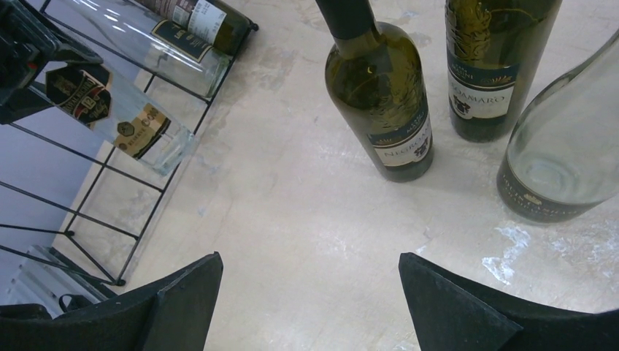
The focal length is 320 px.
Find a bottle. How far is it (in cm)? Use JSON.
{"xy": [372, 71], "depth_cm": 21.4}
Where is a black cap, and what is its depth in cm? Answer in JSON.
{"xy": [355, 20], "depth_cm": 18.4}
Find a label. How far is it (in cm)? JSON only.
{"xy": [140, 131], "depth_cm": 39.1}
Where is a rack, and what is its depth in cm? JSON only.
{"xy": [114, 281], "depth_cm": 52.6}
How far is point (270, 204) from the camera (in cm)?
46.2
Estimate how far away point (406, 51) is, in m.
0.219
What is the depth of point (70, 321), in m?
0.059
